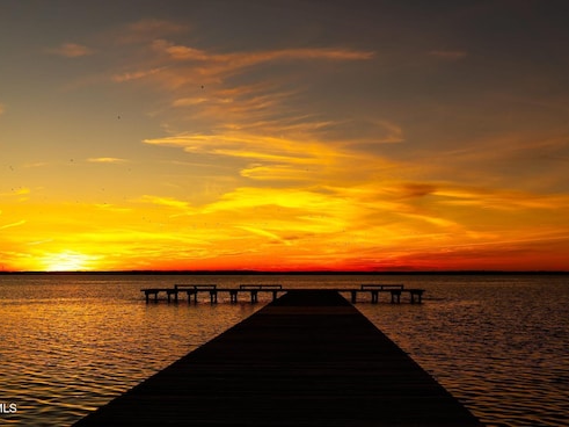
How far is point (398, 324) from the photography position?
42108 millimetres

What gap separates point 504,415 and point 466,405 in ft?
4.02

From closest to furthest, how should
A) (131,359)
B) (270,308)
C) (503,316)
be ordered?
1. (131,359)
2. (270,308)
3. (503,316)

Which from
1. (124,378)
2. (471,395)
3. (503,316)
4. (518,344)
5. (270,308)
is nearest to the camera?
(471,395)

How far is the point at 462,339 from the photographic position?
33191 millimetres

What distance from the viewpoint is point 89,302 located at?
78.1m

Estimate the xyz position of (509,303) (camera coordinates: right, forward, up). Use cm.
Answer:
(2361, 7577, -945)

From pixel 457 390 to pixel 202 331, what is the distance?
2129cm

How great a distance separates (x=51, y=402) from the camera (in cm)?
1768

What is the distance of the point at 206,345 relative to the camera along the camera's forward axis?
70.0 feet

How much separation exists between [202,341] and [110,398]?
47.7 ft

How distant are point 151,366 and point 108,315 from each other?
98.9 ft

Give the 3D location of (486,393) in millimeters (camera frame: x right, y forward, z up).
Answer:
(5177, 18525, -4630)

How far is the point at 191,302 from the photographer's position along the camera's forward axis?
244 feet

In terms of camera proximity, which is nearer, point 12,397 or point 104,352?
point 12,397

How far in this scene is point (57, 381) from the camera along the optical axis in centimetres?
2091

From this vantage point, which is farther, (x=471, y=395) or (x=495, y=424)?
(x=471, y=395)

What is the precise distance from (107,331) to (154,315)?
14.0 m

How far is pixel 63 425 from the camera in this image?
1511cm

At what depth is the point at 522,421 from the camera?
601 inches

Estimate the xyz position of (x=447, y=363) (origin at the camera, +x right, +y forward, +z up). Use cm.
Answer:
(557, 2460, -512)

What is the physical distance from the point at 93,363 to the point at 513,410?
1463 cm

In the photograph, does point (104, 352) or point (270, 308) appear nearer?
point (104, 352)
